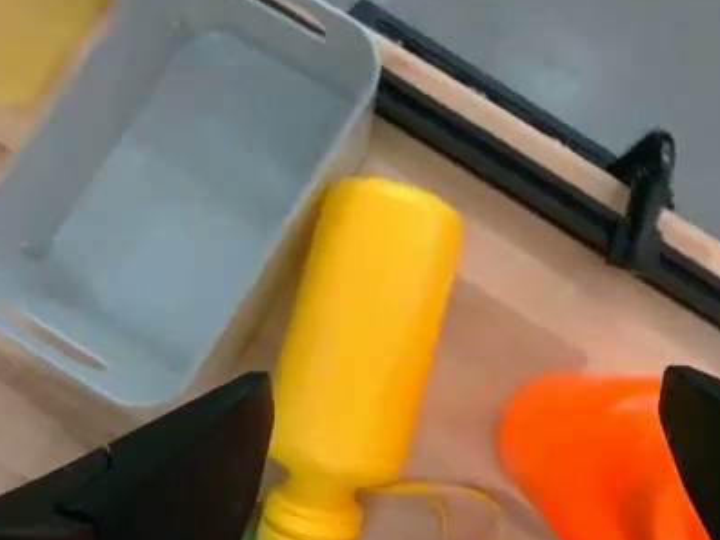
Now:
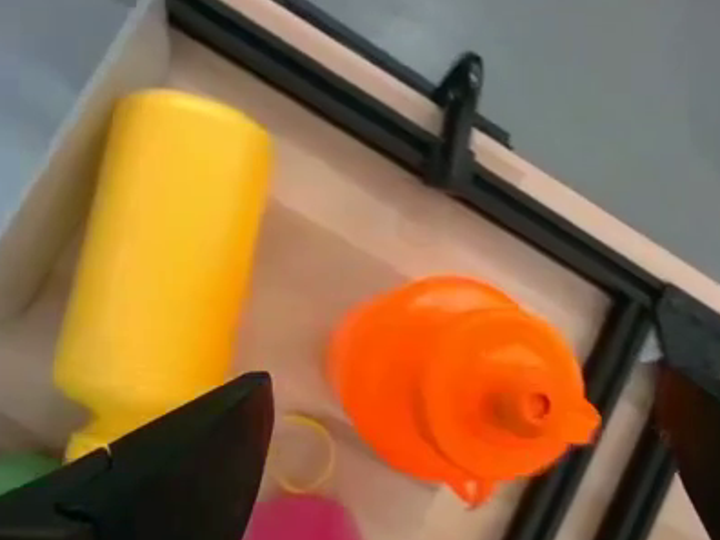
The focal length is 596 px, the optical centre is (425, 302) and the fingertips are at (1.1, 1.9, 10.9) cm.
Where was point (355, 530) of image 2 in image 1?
out of view
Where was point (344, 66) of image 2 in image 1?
[532, 146]
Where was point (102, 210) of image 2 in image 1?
[309, 291]
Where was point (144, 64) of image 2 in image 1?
[353, 153]
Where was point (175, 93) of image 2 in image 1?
[380, 181]
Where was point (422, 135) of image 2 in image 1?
[607, 213]
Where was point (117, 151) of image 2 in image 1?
[325, 237]
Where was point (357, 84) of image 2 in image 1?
[543, 164]
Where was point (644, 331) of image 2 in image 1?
out of view
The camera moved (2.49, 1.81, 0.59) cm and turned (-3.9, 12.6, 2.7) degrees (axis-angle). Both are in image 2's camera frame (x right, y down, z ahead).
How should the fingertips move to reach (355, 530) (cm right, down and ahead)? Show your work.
Same point in image 1: out of view, so can't triangulate
Depth ≈ 28.7 cm
Right of the camera = (x − centre x) × depth ÷ focal length = (355 − 425) × 28.7 ÷ 596 = -3.4 cm
Down from the camera = (y − centre y) × depth ÷ focal length = (530 − 302) × 28.7 ÷ 596 = 11.0 cm
From the fingertips = (right, down, depth) − fingertips = (-3.4, 11.0, 28.7) − (1.1, 1.9, 10.9) = (-4.5, 9.1, 17.8) cm
Would closing now pinch that exact spot? no
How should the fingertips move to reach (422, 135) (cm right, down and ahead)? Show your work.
Same point in image 1: (607, 213)
Lens distortion: small
Without the rotation = (607, 213) rotated by (3.9, -12.6, -2.7) degrees = (467, 170)
Shift in x = 467 − 422 = 45 px
Pixels from centre = 467 − 425 = 42 px
Depth = (focal length × move right − pixels from centre × move ahead) ÷ shift = (596 × 2.49 − 42 × 0.59) ÷ 45 = (1484.04 − 24.78) ÷ 45 = 1459.26 ÷ 45 = 32.4 cm
Right of the camera = (x − centre x) × depth ÷ focal length = (422 − 425) × 32.4 ÷ 596 = -0.2 cm
Down from the camera = (y − centre y) × depth ÷ focal length = (135 − 302) × 32.4 ÷ 596 = -9.1 cm
From the fingertips = (right, down, depth) − fingertips = (-0.2, -9.1, 32.4) − (1.1, 1.9, 10.9) = (-1.3, -11.0, 21.5) cm
Would closing now pinch that exact spot? no
